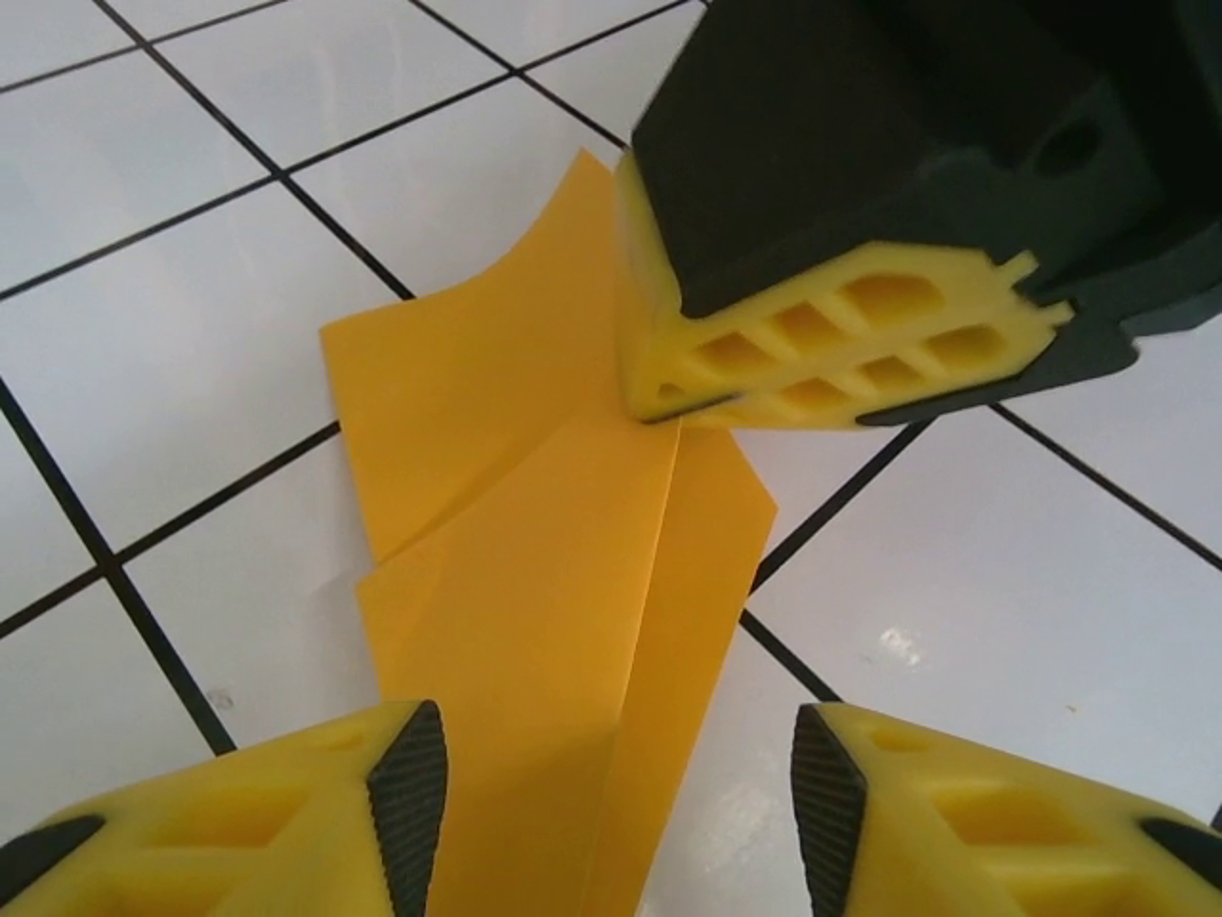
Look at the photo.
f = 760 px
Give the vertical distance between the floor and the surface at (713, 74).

0.107 metres

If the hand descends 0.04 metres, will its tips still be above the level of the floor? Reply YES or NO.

YES

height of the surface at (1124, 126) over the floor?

0.123 metres

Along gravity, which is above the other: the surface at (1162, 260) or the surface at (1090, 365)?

the surface at (1162, 260)

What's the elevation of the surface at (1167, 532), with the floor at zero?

0.000 metres

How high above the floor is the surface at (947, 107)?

0.120 metres

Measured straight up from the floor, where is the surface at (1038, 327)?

0.096 metres

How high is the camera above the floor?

0.160 metres

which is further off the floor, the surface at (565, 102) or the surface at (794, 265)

the surface at (794, 265)

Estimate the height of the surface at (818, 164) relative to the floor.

0.112 metres

